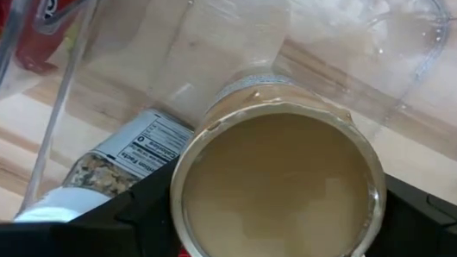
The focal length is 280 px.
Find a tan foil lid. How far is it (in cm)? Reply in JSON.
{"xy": [278, 191], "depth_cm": 8.0}
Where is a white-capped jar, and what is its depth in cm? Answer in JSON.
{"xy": [120, 161], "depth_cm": 12.3}
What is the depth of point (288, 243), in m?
0.084
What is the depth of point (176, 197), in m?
0.077
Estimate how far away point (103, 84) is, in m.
0.190
